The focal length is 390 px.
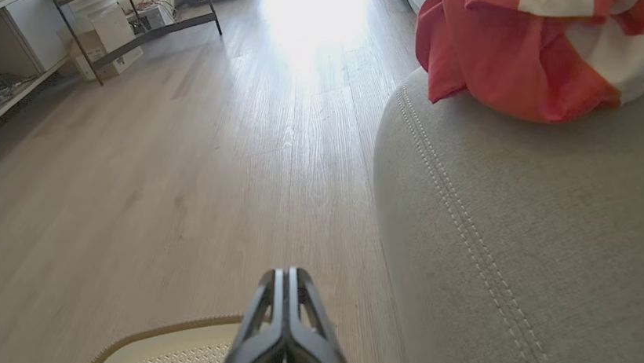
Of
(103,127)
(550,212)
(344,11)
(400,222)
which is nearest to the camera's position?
(550,212)

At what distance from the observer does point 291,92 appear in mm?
1420

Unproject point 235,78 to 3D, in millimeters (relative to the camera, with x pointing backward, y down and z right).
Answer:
(-1686, -433, -371)

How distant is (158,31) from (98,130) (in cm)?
101.8

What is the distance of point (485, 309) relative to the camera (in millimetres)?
232

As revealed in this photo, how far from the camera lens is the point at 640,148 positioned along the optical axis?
248 mm

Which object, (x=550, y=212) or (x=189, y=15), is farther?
(x=189, y=15)

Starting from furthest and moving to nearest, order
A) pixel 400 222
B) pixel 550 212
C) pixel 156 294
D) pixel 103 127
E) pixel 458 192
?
pixel 103 127 → pixel 156 294 → pixel 400 222 → pixel 458 192 → pixel 550 212

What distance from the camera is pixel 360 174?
36.55 inches

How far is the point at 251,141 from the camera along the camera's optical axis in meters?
1.20

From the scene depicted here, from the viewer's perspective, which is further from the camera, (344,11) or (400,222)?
(344,11)

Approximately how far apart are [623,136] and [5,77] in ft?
8.41

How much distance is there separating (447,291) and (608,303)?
91 mm

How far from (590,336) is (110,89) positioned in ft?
7.75

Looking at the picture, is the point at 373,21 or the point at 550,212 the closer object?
the point at 550,212

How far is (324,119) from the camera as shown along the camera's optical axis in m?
1.20

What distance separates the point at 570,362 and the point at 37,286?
1.07 m

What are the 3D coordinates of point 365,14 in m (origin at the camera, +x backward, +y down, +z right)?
(-1.915, -0.766, 0.193)

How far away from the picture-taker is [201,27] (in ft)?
8.87

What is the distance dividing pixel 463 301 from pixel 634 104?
0.17 m

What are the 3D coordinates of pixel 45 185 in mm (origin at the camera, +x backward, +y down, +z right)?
(-1323, 10, -1002)

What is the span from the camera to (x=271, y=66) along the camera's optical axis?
1.68 meters

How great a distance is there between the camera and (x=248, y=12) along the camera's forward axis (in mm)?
2671
